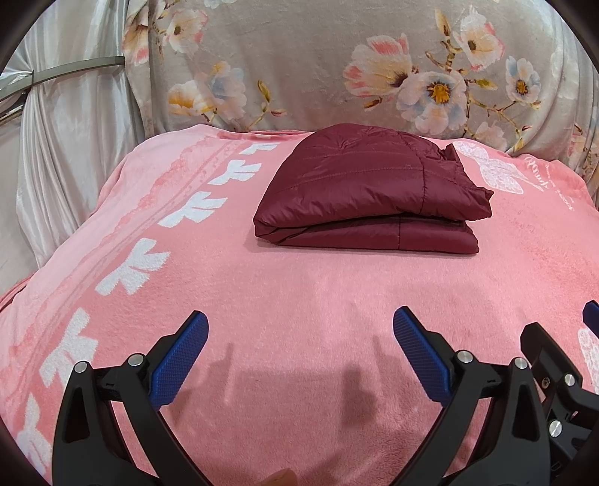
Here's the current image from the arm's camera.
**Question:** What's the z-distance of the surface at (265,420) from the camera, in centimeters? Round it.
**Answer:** 11 centimeters

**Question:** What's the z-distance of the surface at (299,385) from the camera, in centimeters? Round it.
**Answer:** 13 centimeters

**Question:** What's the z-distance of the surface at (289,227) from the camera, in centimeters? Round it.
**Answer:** 23 centimeters

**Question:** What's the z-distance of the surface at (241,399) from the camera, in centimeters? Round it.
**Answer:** 12 centimeters

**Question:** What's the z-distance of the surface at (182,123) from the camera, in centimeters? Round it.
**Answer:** 61 centimeters

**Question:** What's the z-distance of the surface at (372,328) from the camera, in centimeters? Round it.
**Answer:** 16 centimeters

